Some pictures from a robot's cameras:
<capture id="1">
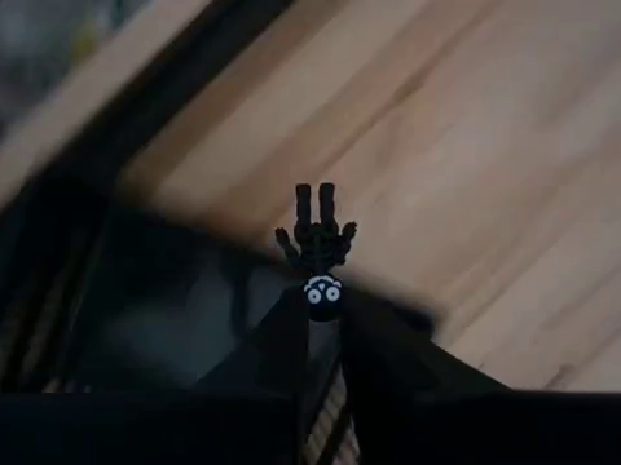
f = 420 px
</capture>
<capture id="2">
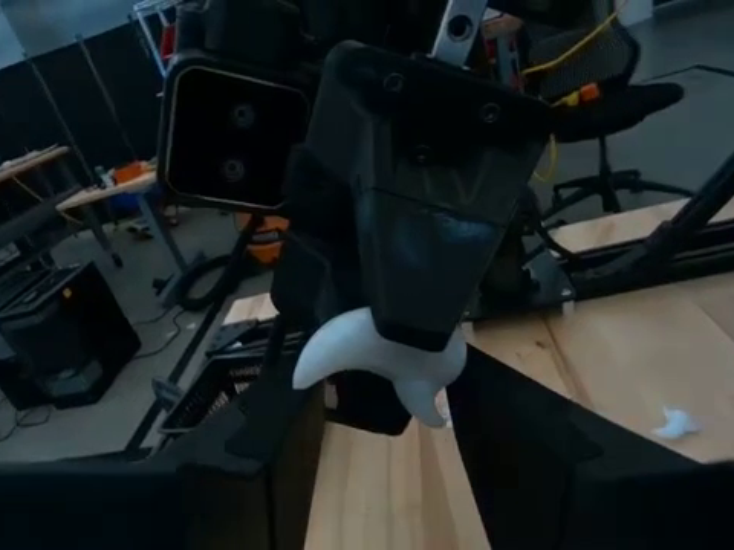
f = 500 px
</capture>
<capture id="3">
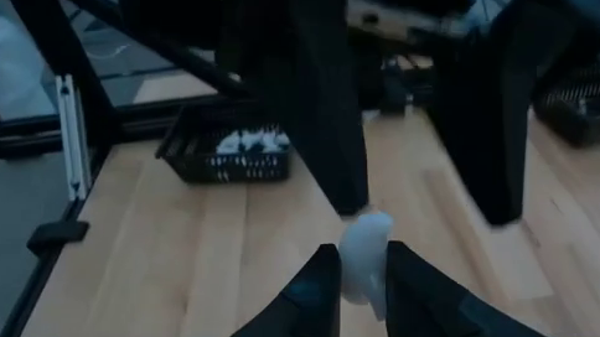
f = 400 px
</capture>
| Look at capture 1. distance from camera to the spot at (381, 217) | 20.7 cm. |
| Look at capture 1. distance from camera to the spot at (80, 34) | 16.9 cm. |
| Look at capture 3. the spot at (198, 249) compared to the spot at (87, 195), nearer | The spot at (198, 249). |
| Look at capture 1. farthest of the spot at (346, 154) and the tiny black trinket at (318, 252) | The spot at (346, 154). |
